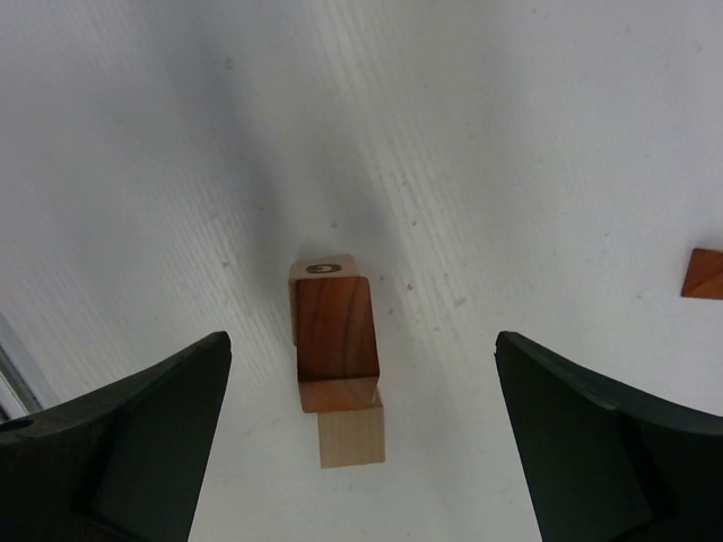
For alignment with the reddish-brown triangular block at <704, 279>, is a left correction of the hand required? no
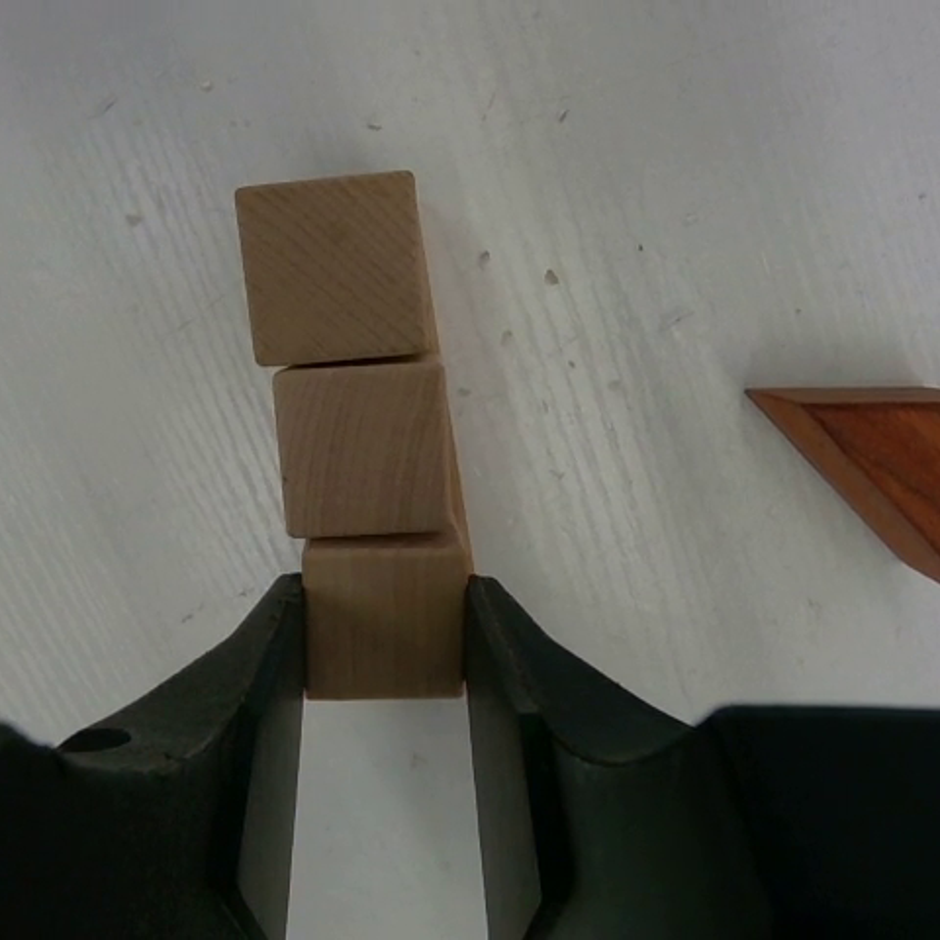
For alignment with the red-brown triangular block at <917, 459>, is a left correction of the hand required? no
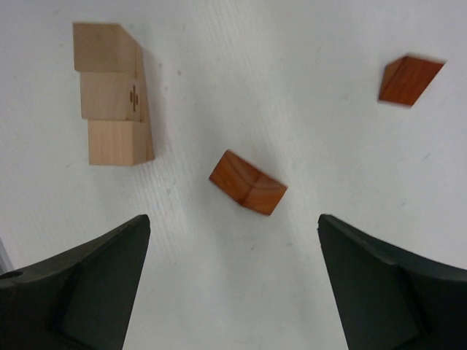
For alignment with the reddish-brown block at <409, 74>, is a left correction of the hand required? no
